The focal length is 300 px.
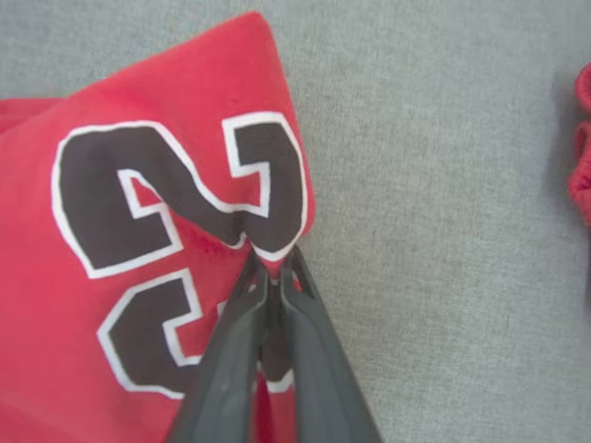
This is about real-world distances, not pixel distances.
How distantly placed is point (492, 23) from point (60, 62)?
0.23m

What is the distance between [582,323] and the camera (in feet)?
0.53

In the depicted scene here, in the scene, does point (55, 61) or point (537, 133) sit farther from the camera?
point (537, 133)

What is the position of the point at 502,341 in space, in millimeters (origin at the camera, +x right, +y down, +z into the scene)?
(108, 63, 154)

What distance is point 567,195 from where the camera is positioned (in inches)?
6.58

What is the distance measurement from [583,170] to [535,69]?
6.9cm

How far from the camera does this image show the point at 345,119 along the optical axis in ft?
0.51

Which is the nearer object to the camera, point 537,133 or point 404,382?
point 404,382

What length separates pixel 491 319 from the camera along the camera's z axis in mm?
154

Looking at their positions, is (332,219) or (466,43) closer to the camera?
(332,219)

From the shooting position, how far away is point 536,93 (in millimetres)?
174

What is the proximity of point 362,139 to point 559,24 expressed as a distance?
6.05 inches

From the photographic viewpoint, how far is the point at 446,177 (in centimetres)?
15.9

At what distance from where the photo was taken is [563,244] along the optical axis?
0.536 ft

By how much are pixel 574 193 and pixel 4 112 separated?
0.27 m

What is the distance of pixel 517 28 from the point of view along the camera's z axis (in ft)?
0.59

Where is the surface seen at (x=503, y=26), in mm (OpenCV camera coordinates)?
(120, -113, 180)

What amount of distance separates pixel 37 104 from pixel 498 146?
0.750 feet

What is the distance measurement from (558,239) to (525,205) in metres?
0.03

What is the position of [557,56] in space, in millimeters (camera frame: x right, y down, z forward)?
(154, -98, 182)

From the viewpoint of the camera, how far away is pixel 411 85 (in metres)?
0.16
